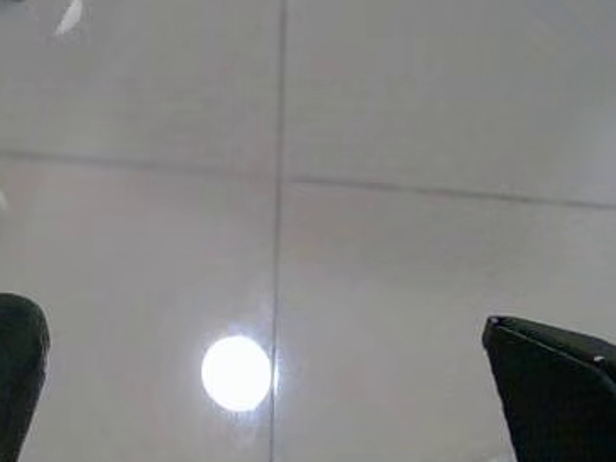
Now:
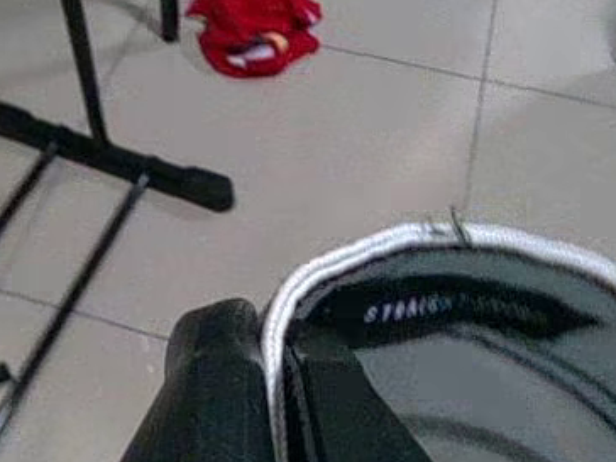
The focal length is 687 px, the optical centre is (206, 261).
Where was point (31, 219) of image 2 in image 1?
out of view
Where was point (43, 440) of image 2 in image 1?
out of view
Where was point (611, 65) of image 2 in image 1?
out of view
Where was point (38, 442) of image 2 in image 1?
out of view
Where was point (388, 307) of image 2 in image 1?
on the gripper
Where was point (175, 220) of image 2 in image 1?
out of view
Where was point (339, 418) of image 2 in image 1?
on the gripper
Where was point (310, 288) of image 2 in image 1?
moved
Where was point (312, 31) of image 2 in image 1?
out of view
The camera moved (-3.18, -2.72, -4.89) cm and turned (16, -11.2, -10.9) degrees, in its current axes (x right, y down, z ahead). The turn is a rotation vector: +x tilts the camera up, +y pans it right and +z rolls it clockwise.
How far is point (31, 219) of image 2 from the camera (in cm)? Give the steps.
Same point in image 1: out of view, so can't triangulate
Estimated depth ≈ 95.8 cm
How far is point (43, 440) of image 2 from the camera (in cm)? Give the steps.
Same point in image 1: out of view, so can't triangulate
Estimated depth ≈ 81.0 cm
